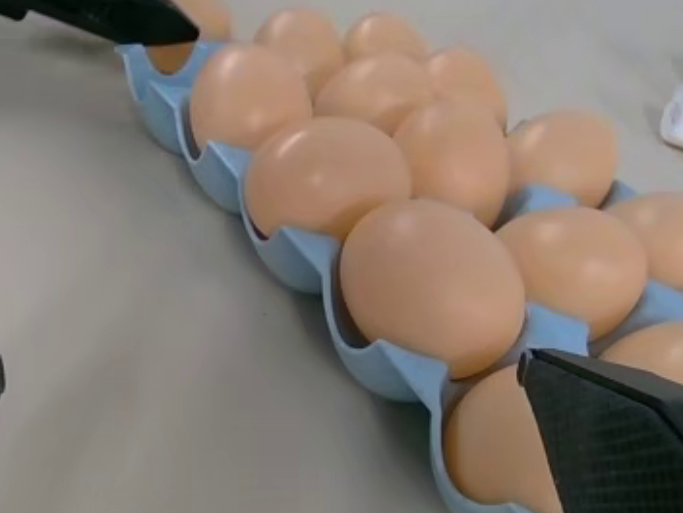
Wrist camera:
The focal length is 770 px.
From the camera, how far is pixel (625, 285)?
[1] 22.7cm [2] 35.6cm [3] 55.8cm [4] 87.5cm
1
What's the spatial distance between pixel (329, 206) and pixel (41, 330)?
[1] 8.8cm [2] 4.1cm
1
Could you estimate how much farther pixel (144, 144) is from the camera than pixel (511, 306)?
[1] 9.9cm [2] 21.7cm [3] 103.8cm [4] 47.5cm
1
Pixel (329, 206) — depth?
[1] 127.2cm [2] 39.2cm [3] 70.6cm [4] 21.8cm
4
